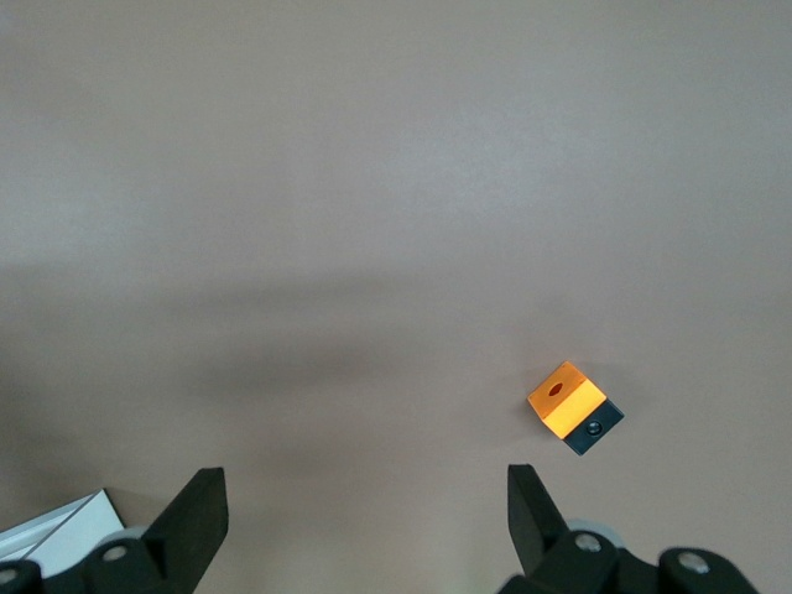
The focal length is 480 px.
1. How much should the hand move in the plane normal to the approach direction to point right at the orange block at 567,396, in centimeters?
You'd move 20.8 centimeters to the right and 9.6 centimeters down.
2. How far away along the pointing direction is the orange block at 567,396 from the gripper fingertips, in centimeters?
The orange block at 567,396: 37.4 centimeters.
